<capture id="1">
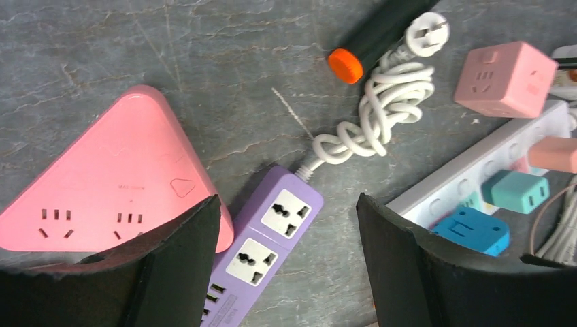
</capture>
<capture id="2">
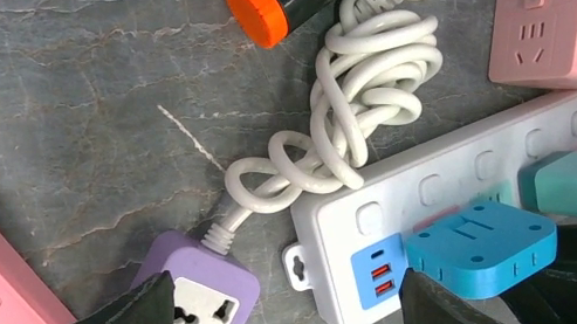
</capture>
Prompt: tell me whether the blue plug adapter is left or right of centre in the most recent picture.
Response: right

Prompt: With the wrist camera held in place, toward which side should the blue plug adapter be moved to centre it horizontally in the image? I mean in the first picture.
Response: left

